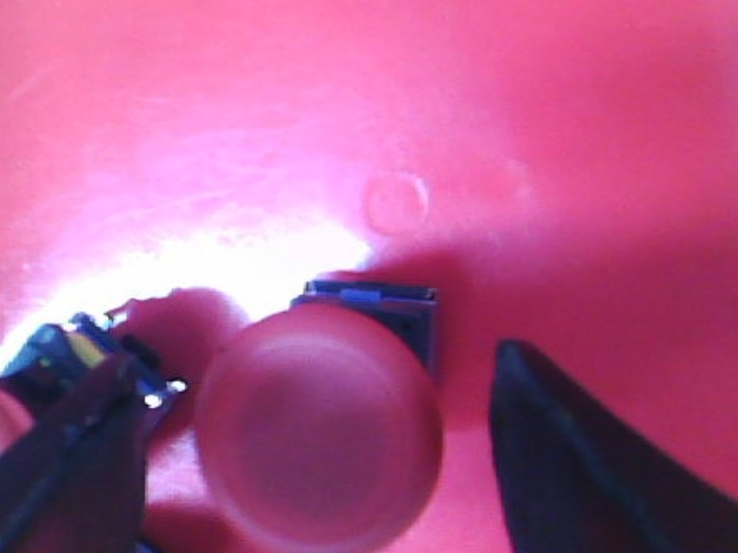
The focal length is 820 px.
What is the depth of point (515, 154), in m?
0.192
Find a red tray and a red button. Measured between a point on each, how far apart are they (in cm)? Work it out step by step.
Red tray: pixel (284, 57), depth ~ 20.3 cm
Red button: pixel (320, 428), depth ~ 12.1 cm
Offset across the image ~ 6.8 cm
Depth offset = 20.3 - 12.1 = 8.2 cm
Distance = sqrt(offset across the image**2 + depth offset**2) = sqrt(6.8**2 + 8.2**2) = 10.7 cm
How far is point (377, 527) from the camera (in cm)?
11.9
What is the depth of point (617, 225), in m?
0.188
